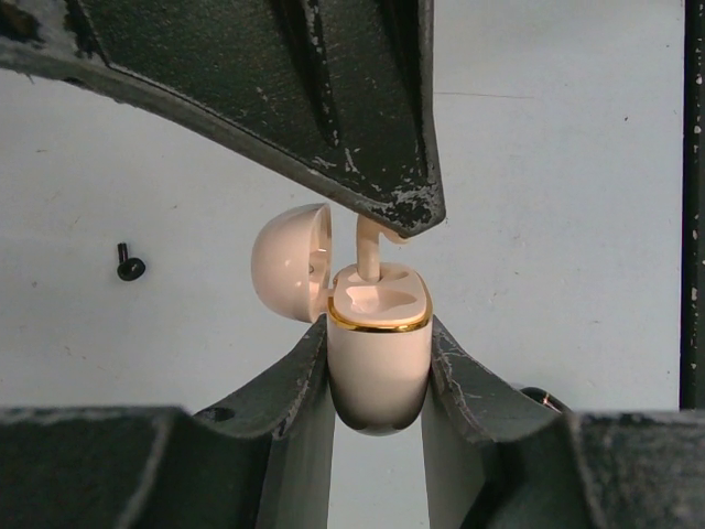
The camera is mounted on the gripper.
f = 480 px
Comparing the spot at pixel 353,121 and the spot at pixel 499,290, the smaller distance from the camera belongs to the spot at pixel 353,121.
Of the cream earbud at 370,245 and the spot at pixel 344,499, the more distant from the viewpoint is the spot at pixel 344,499.
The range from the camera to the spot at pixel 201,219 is 0.351 m.
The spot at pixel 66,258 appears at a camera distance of 0.372 m.
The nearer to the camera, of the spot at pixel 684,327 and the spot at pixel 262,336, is the spot at pixel 684,327.
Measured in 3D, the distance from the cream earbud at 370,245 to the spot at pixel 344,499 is 0.248 m.
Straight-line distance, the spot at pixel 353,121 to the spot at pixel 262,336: 0.254 m.
